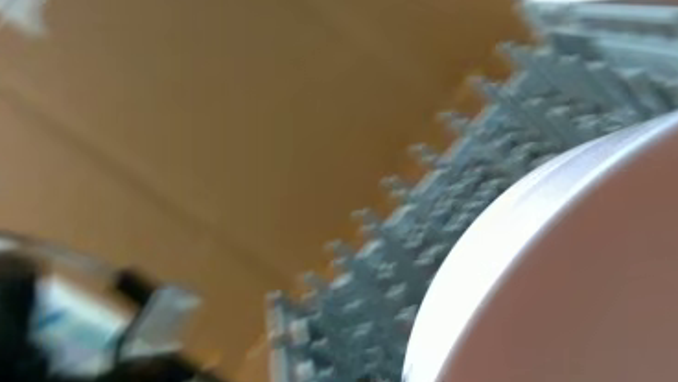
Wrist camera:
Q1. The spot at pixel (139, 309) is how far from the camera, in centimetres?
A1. 39.3 cm.

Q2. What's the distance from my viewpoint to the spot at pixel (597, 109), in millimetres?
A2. Around 564 mm.

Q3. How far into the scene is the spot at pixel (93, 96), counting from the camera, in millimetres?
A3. Approximately 876 mm.

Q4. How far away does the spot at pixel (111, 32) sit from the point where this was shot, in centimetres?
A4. Approximately 86.1 cm.

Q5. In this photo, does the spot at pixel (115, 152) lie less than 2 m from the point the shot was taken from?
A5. yes

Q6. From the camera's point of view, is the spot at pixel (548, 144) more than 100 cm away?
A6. no

